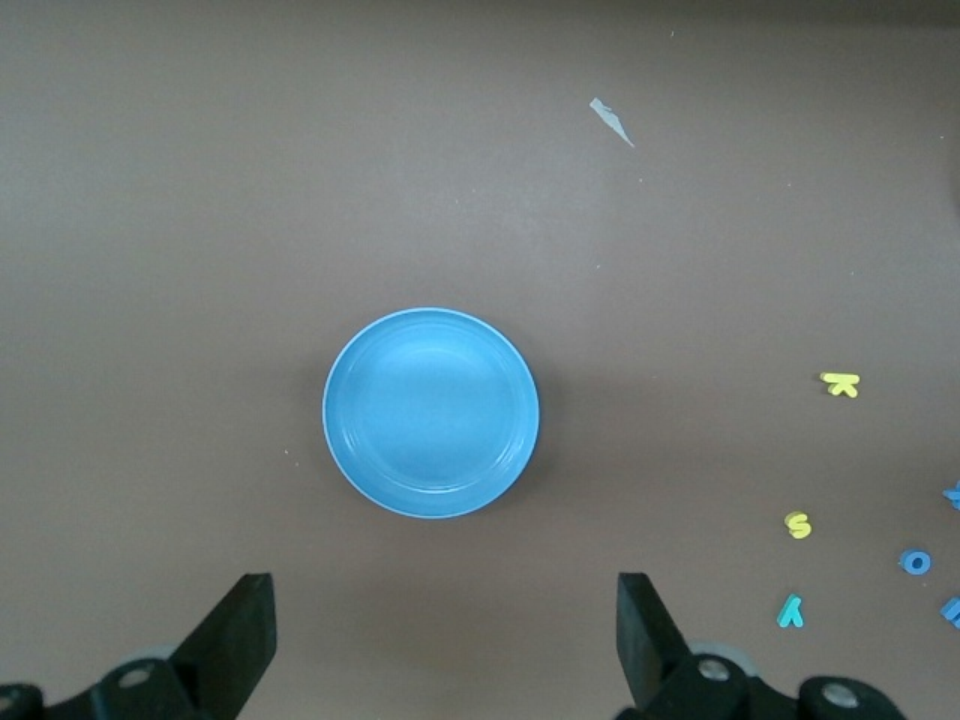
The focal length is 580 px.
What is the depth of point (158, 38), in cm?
50.7
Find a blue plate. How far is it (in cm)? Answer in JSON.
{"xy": [431, 408], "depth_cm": 54.9}
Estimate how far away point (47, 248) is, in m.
0.537
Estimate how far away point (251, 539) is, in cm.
57.7
